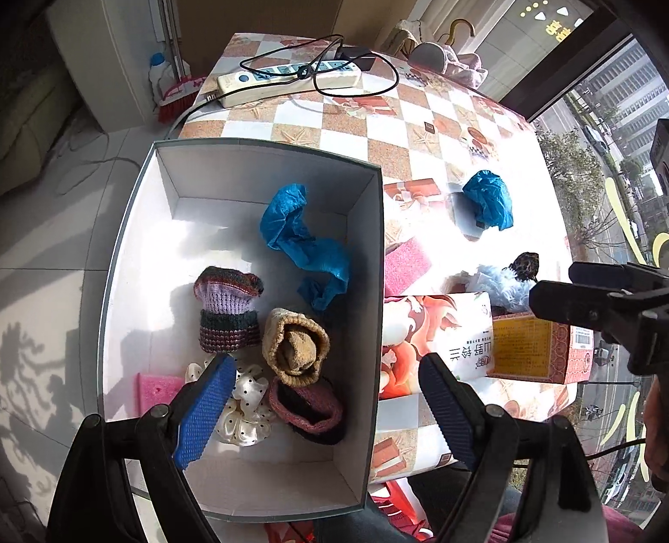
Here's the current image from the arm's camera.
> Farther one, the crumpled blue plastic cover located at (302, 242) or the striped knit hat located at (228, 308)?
The crumpled blue plastic cover.
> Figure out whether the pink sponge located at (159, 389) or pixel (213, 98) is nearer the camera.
The pink sponge located at (159, 389).
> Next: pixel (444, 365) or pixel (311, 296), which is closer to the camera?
Pixel (444, 365).
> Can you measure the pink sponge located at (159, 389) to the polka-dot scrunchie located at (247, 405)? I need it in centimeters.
8.2 cm.
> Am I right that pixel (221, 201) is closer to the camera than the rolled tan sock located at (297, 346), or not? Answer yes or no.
No.
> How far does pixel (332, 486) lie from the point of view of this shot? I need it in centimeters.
17.5 cm.
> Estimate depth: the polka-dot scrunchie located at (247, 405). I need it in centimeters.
19.1 cm.
